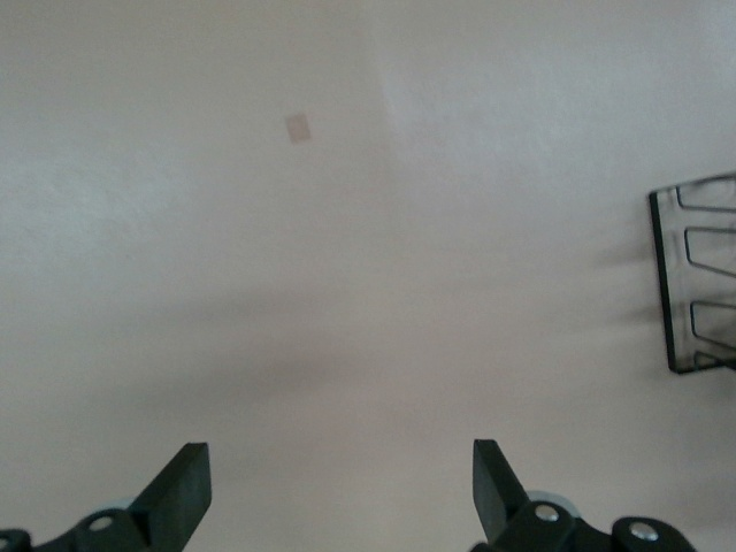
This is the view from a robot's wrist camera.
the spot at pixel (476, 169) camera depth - 50.2 centimeters.
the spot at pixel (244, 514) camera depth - 57.9 centimeters.
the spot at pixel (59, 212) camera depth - 51.4 centimeters.
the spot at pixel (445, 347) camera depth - 53.8 centimeters.
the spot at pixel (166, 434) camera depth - 56.1 centimeters.
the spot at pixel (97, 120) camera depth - 49.6 centimeters.
